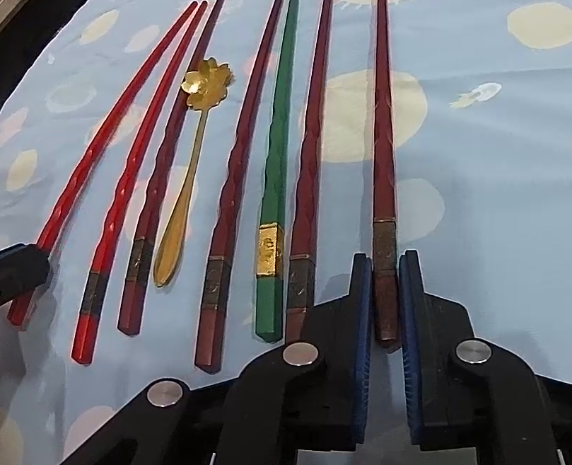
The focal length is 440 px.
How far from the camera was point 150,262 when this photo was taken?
0.174 meters

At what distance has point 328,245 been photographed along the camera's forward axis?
0.145 metres

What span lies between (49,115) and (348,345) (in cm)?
29.1

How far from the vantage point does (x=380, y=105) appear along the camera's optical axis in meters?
0.164

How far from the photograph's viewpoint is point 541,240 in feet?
0.379

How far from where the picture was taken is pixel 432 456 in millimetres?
102

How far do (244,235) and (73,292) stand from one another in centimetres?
9.2

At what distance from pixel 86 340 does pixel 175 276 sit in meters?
0.050

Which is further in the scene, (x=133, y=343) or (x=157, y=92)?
(x=157, y=92)

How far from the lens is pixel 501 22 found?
162 mm

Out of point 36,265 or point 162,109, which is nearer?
point 36,265

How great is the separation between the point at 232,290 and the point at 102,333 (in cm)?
6.4

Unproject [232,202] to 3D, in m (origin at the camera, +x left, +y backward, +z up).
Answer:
(0.020, -0.167, 0.011)

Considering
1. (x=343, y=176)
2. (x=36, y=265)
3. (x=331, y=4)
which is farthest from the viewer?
(x=331, y=4)

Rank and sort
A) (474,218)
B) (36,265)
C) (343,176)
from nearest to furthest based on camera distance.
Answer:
(474,218) < (343,176) < (36,265)

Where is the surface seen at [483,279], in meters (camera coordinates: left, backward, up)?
(-0.057, -0.119, -0.015)

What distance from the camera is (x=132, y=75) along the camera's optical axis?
26.0cm

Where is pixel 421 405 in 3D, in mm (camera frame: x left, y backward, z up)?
(-22, -71, -31)

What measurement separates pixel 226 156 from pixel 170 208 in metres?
0.033

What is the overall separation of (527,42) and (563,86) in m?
0.031

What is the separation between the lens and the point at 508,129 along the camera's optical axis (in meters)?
0.137

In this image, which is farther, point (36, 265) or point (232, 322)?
point (36, 265)

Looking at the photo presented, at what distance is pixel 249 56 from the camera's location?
0.218 m
